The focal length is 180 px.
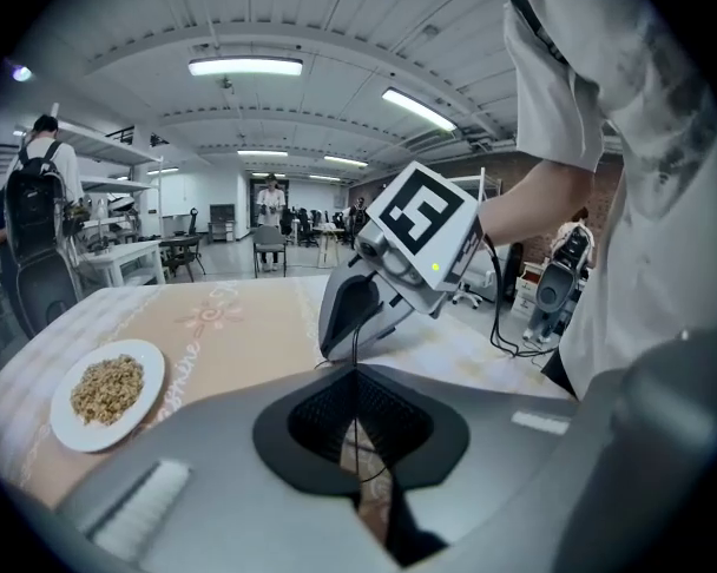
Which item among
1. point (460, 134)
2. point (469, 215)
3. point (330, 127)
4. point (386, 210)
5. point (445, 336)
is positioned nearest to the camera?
point (469, 215)

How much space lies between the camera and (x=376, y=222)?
0.148 m

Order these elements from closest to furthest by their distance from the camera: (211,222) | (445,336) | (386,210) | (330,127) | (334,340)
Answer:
(386,210)
(334,340)
(445,336)
(330,127)
(211,222)

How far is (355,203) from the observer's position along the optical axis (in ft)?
16.047

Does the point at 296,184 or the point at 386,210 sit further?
the point at 296,184

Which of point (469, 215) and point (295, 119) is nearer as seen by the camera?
point (469, 215)

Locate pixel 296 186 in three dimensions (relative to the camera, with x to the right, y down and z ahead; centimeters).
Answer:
(-181.2, -292.6, 459.1)

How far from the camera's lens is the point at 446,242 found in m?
0.109

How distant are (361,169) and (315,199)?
1.672 meters

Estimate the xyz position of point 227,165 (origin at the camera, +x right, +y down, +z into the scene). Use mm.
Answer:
(-3943, -3605, 3879)

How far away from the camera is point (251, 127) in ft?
8.452

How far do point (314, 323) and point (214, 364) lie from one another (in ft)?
0.468

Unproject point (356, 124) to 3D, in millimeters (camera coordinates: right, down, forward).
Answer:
(-12, -3342, 2849)

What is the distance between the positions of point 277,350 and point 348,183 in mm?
5701

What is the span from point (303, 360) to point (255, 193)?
6480 mm

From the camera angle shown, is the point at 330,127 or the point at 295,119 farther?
the point at 330,127

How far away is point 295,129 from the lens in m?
2.897

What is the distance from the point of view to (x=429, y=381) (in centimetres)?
7.9

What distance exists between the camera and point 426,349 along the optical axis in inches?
8.84

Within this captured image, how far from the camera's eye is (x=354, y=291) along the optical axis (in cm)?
19.4

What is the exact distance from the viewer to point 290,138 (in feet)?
10.855

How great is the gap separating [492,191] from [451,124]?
1.541 meters

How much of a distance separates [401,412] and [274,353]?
17.2cm
